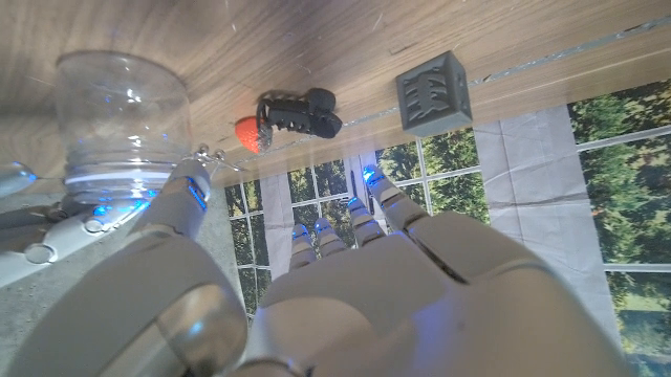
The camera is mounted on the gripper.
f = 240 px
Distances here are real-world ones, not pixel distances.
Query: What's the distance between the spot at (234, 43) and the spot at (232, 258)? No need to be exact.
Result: 0.98 m.
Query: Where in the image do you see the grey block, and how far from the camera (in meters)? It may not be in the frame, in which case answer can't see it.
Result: (433, 91), 0.22 m
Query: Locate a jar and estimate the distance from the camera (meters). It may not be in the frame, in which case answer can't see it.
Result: (126, 115), 0.17 m
